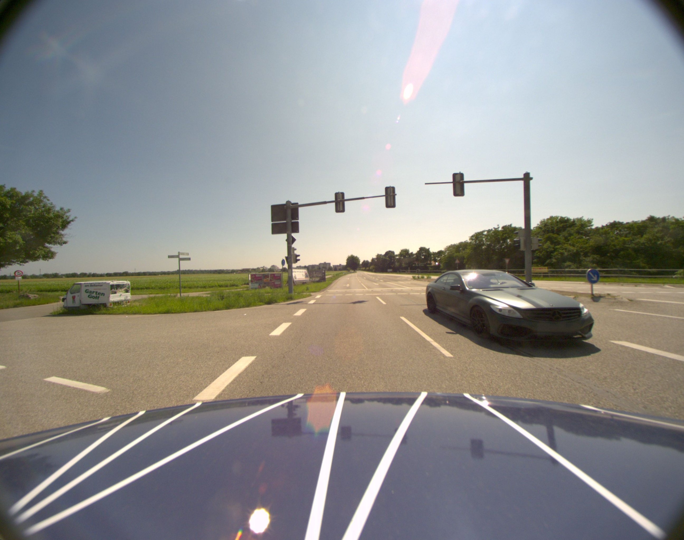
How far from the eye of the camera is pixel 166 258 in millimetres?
16745

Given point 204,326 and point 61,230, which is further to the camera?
point 61,230

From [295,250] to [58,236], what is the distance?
89.1 feet

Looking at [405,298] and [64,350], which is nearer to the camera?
[64,350]

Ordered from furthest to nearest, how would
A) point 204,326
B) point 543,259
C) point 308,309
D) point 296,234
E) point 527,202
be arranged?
point 543,259 > point 296,234 > point 527,202 > point 308,309 > point 204,326

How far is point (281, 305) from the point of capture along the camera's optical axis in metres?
12.7

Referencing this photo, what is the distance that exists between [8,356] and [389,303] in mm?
11511

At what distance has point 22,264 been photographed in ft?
81.6

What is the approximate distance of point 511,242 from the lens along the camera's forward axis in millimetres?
68285

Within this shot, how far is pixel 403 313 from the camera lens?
8793mm

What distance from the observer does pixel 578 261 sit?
164 feet

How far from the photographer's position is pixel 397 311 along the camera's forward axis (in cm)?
927

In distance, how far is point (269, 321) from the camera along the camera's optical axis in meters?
8.49

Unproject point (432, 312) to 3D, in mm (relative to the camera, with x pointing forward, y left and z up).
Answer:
(8710, -3219, -1452)

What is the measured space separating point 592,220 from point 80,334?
9676 cm

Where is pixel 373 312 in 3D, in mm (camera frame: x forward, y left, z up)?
(9161, -1166, -1535)

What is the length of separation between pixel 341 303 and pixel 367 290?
269 inches

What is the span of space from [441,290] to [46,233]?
3655 centimetres

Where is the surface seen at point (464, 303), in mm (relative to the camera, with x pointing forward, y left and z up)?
(6077, -3076, -772)

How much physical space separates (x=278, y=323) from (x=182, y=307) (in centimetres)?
615

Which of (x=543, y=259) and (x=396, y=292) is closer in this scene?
(x=396, y=292)

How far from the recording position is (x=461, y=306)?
602 cm

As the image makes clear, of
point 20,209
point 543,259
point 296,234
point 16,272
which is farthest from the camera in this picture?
point 543,259
